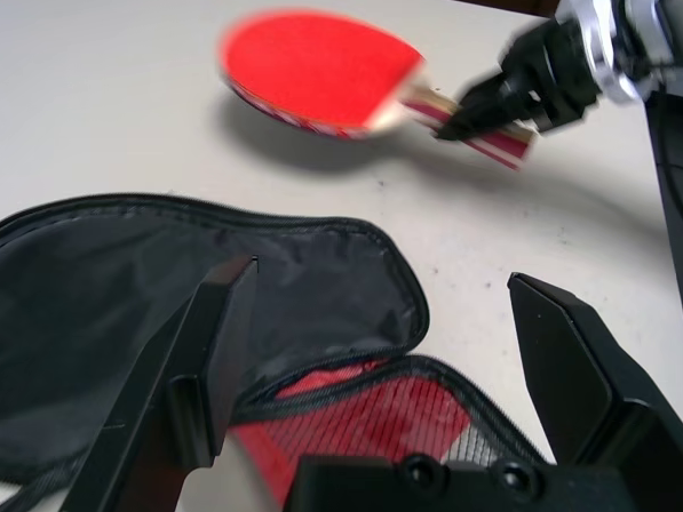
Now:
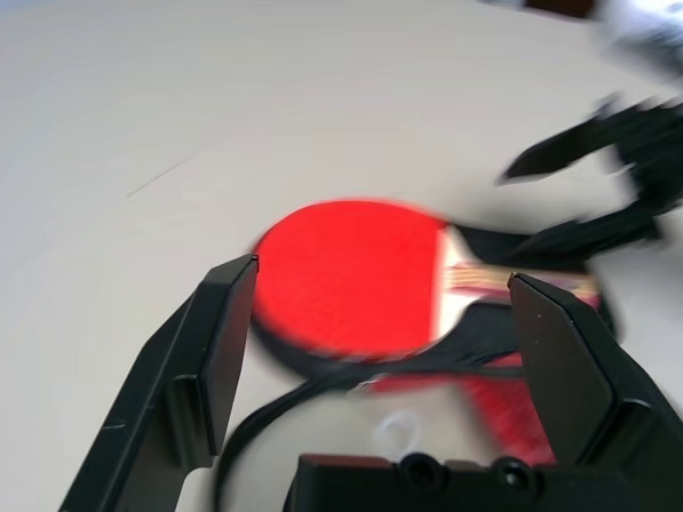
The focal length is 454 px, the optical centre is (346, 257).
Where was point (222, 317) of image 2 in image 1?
on the gripper
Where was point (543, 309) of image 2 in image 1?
on the gripper
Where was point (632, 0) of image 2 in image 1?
out of view
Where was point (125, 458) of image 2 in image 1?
on the gripper
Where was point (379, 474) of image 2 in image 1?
on the gripper
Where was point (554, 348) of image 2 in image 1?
on the gripper
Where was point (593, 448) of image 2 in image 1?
on the gripper
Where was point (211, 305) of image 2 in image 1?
on the gripper
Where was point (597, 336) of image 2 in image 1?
on the gripper
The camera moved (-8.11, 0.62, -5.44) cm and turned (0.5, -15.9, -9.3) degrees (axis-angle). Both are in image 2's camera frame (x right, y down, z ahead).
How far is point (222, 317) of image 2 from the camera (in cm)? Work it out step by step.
Same point in image 1: it moves with the camera, so can't triangulate
Estimated depth ≈ 9.3 cm
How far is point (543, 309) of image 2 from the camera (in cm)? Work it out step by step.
Same point in image 1: it moves with the camera, so can't triangulate
Estimated depth ≈ 10.7 cm
